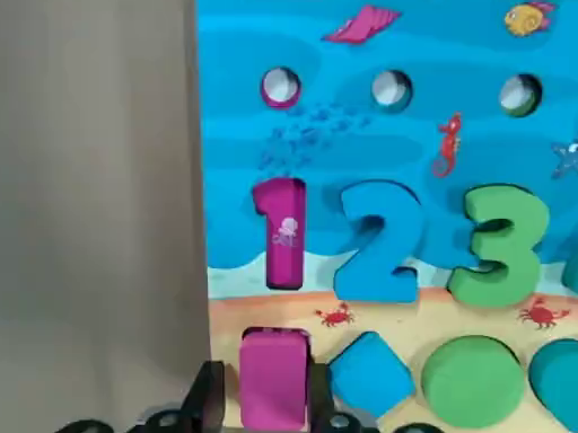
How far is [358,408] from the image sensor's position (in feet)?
0.478

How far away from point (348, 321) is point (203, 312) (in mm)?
51

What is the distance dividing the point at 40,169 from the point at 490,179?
142 mm

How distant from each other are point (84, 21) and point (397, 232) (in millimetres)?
112

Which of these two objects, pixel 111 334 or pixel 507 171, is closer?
pixel 507 171

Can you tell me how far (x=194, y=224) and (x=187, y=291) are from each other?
0.081ft

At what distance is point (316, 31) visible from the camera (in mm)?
121

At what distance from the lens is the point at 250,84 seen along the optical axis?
0.410 feet

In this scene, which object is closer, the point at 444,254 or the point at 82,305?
the point at 444,254

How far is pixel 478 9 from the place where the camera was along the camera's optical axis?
4.64 inches

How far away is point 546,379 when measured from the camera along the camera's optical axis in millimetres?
139

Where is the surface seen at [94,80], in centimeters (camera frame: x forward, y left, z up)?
(13.6, 5.9, 4.1)

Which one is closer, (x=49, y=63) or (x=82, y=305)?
(x=49, y=63)

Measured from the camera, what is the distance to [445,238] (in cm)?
13.4

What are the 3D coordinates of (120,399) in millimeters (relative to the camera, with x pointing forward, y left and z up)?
(166, 66, -72)

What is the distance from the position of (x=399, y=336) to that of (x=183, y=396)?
0.085 metres

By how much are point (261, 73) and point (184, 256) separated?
0.065 meters

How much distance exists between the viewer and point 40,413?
0.559 ft

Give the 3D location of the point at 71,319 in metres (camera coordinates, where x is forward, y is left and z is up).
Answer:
(0.158, 0.080, -0.038)

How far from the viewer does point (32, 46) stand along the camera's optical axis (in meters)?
0.134

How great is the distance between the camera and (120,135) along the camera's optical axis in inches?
5.50
